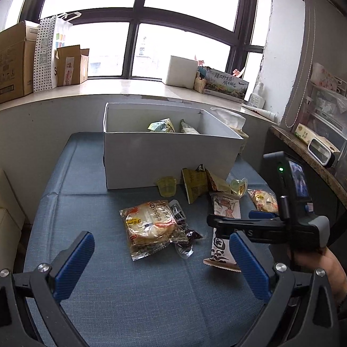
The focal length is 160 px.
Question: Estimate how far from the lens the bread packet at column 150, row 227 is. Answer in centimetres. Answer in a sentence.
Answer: In this image, the depth of the bread packet at column 150, row 227 is roughly 22.2 cm.

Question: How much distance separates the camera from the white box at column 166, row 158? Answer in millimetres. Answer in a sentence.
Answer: Relative to the camera, the white box at column 166, row 158 sits at a depth of 302 mm.

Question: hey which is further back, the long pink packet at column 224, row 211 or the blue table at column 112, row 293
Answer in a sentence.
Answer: Of the pair the long pink packet at column 224, row 211 and the blue table at column 112, row 293, the one farther out is the long pink packet.

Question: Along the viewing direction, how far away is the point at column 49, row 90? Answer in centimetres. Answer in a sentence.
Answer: The estimated depth of the point at column 49, row 90 from the camera is 51.0 cm.

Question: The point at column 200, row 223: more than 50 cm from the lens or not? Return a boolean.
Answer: false

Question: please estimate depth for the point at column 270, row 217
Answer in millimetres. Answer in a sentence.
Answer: From where the picture was taken, the point at column 270, row 217 is about 227 mm away.

